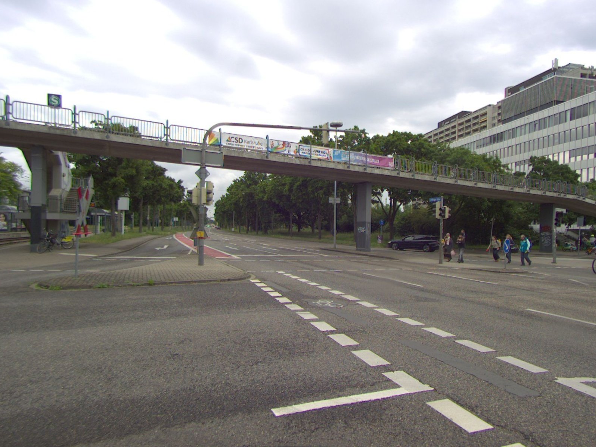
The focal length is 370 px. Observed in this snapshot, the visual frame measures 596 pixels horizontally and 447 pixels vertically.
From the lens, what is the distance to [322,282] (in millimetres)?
8589

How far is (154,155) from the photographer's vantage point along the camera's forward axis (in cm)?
2146

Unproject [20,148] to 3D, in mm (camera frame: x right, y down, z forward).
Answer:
(-16571, -4320, 21661)

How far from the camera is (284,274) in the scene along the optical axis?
32.5 feet

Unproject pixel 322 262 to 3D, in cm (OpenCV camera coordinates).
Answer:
(97, 147, 1450)

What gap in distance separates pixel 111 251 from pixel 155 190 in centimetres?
4203

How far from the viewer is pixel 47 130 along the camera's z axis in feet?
58.6

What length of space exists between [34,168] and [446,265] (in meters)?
19.8

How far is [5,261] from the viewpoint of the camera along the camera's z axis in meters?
11.7

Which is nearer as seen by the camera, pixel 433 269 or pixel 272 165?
pixel 433 269

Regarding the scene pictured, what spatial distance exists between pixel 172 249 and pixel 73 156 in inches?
743

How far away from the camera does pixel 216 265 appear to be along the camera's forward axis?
11.0 metres

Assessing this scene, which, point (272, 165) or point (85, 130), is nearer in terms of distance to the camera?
point (85, 130)

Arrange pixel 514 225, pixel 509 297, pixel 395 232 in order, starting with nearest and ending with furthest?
pixel 509 297, pixel 514 225, pixel 395 232

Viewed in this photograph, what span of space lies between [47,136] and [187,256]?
34.6ft

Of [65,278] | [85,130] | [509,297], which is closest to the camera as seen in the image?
[509,297]

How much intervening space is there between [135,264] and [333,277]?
5757mm

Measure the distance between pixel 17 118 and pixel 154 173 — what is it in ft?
105

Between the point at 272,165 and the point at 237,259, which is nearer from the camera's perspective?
the point at 237,259

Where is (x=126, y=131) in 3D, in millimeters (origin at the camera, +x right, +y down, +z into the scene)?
(-8735, -4471, 18517)

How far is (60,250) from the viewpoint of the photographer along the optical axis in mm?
15947

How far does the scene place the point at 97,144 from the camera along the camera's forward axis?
1907 cm

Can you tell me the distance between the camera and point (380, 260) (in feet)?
53.4
